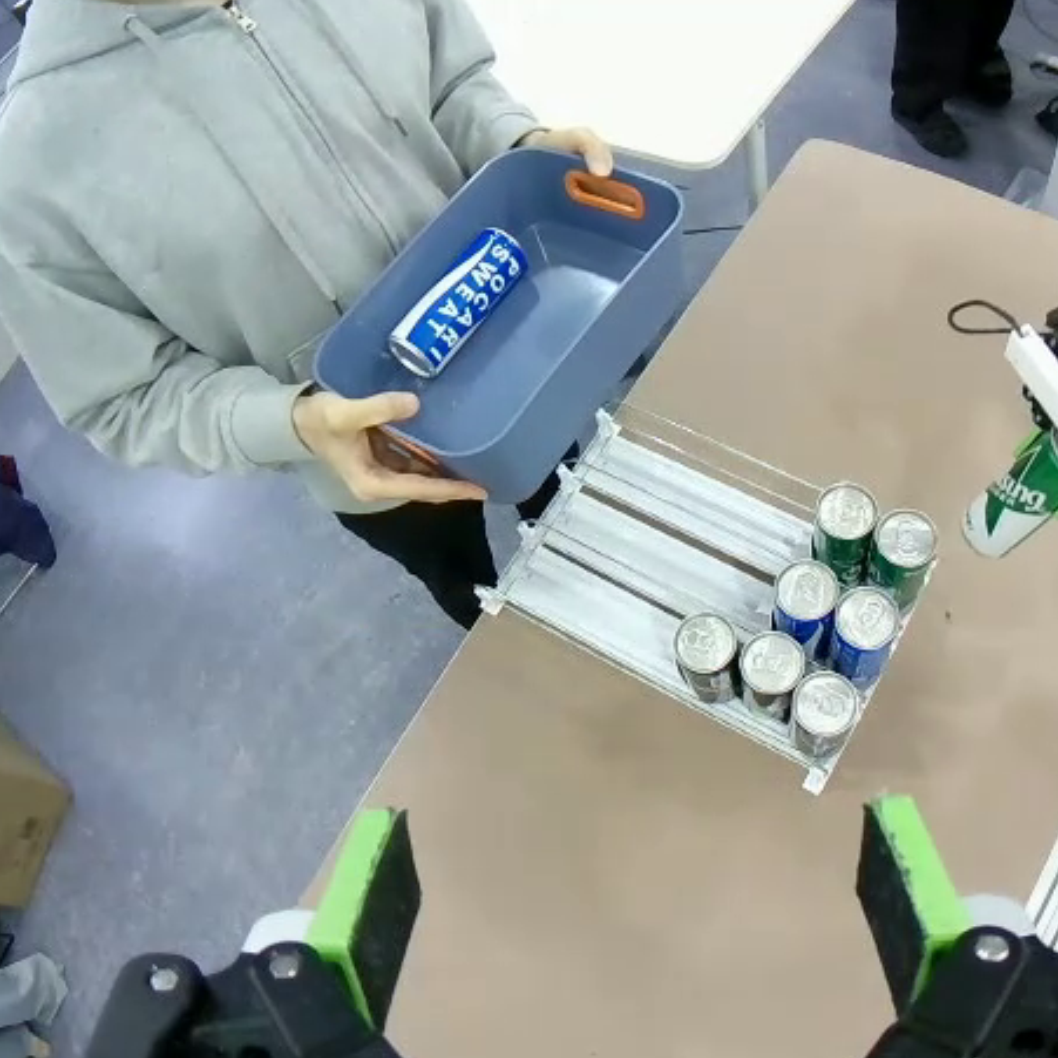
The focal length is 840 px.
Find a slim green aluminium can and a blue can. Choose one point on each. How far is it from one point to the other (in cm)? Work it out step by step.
Slim green aluminium can: at (848, 507), depth ~ 67.9 cm
Blue can: at (460, 301), depth ~ 67.8 cm
Offset across the image ~ 36.6 cm
Depth offset = 67.9 - 67.8 = 0.1 cm
Total distance = sqrt(offset across the image**2 + depth offset**2) = sqrt(36.6**2 + 0.1**2) = 36.6 cm
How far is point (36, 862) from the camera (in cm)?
167.8
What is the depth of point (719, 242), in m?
2.21
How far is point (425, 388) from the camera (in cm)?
70.5
